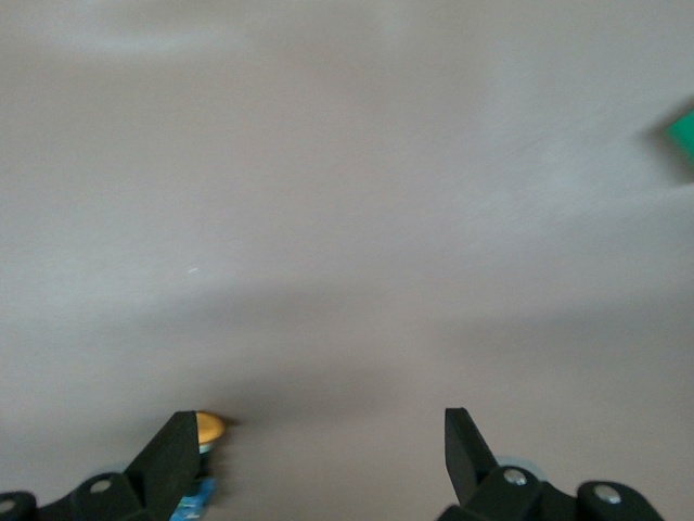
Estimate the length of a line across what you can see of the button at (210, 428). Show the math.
True size ≈ 2.4 cm
Opposite edges: (210, 413), (210, 444)
Size in pixels = 444 - 413 = 31 px
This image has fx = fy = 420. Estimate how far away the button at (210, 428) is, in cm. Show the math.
Distance from the camera = focal length * true size / size in pixels = 420 * 2.4 / 31 = 32.5 cm
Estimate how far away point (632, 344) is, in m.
0.315
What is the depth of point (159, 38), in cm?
34.1
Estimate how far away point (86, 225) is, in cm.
35.3
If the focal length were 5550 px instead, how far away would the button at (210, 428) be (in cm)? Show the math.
Distance from the camera = focal length * true size / size in pixels = 5550 * 2.4 / 31 = 429.7 cm
